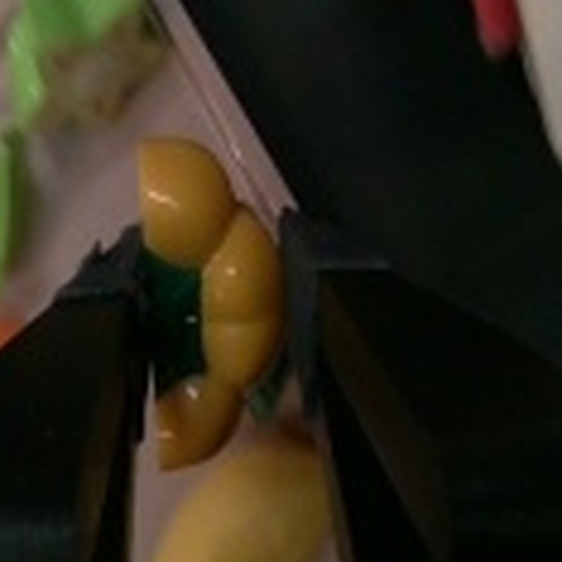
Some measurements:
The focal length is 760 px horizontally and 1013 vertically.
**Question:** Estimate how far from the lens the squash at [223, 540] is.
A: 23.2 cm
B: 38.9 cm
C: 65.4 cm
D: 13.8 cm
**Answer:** A

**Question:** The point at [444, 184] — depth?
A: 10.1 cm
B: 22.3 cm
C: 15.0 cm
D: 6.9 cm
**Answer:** B

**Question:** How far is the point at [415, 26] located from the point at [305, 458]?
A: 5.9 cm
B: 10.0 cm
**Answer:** B

